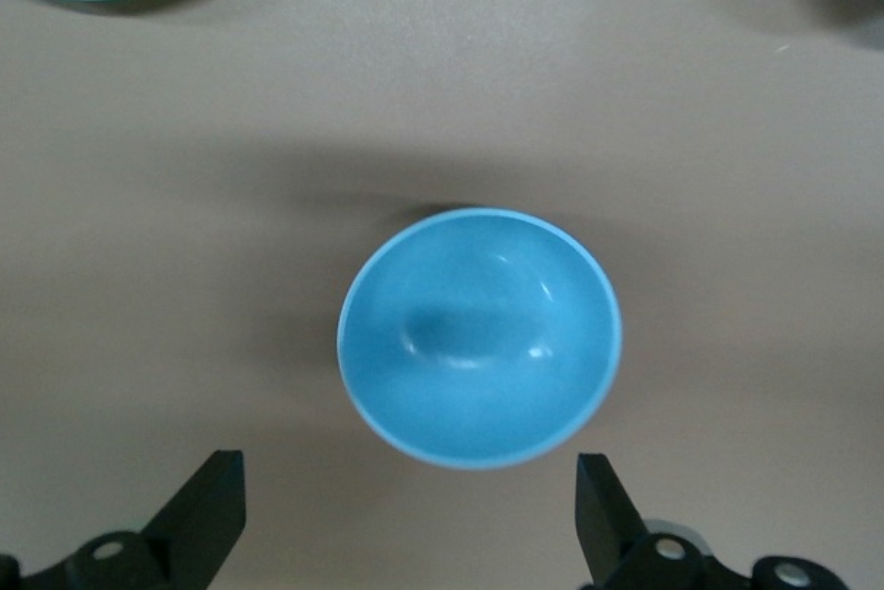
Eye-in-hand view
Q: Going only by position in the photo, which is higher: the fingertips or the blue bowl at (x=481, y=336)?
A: The blue bowl at (x=481, y=336)
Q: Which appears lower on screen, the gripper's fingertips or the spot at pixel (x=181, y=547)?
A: The spot at pixel (x=181, y=547)
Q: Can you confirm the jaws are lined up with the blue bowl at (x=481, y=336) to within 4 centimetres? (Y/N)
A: Y
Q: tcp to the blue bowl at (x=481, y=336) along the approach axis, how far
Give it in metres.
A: Approximately 0.145 metres
